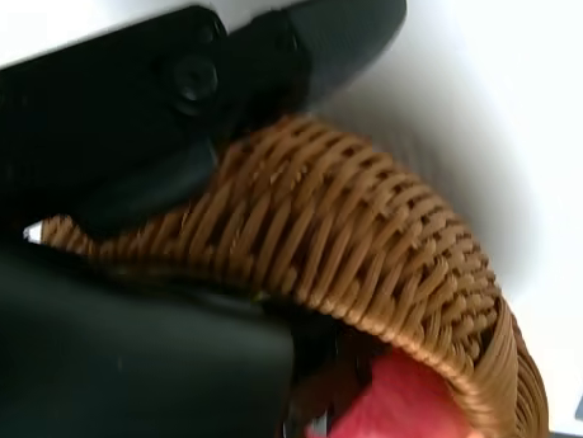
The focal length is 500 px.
The picture puts the spot at pixel 235,271 at a depth of 10.7 cm.
Between the spot at pixel 440,20 and the spot at pixel 391,276, the one more in the foreground is the spot at pixel 391,276.
The camera sees the spot at pixel 167,392 at a depth of 7.3 cm.
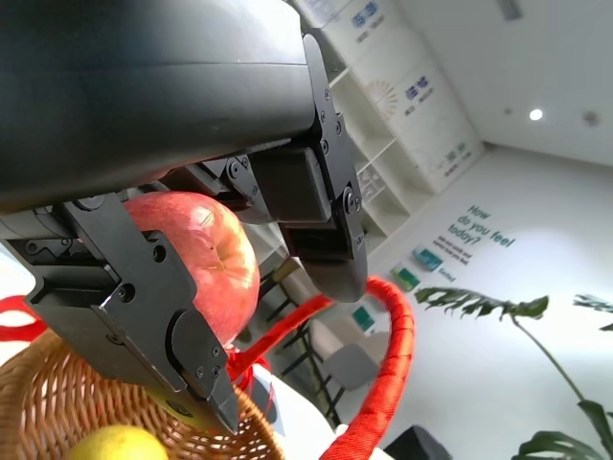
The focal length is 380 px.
The picture puts the spot at pixel 509,309 at a depth of 171.1 cm.
Between the spot at pixel 500,165 and the spot at pixel 420,395, the one more in the foreground is the spot at pixel 420,395.
The camera sees the spot at pixel 597,189 at a depth of 269.0 cm.
